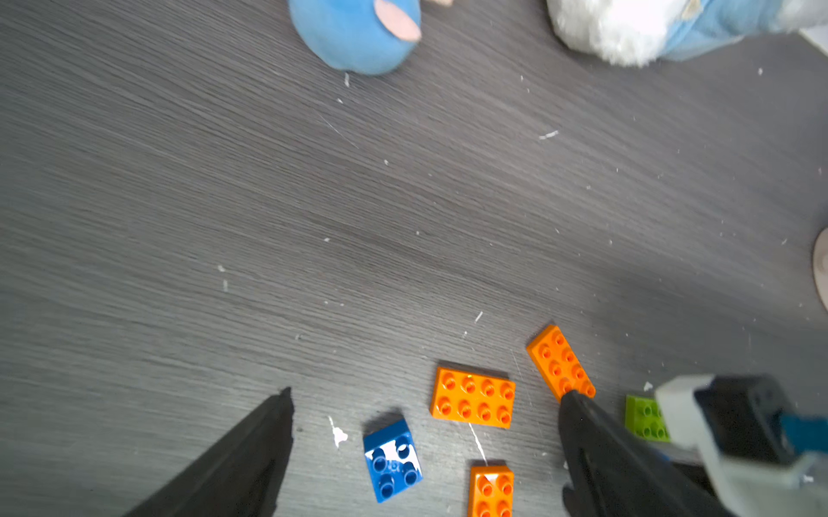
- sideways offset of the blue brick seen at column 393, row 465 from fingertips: 1.7 centimeters left
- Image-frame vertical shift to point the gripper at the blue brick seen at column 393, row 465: down
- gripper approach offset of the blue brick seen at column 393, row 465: 4.5 centimeters
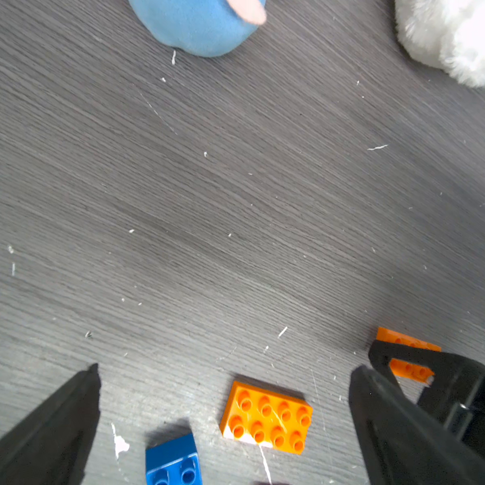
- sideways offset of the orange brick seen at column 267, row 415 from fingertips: 3.3 centimeters right
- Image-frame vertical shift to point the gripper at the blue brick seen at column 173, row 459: down
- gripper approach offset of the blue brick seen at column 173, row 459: 2.6 centimeters
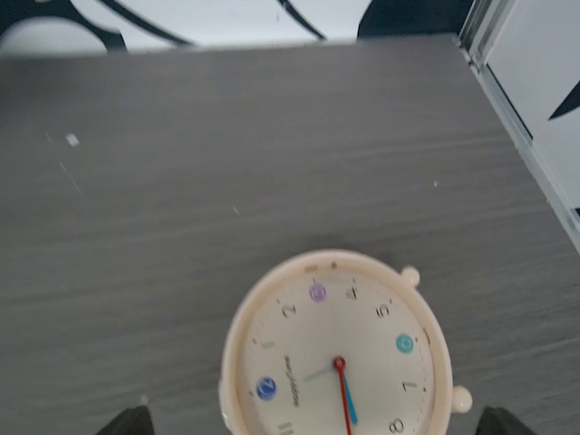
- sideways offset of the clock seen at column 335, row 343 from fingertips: 0.4 centimeters right
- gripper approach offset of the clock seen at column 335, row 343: 8.3 centimeters
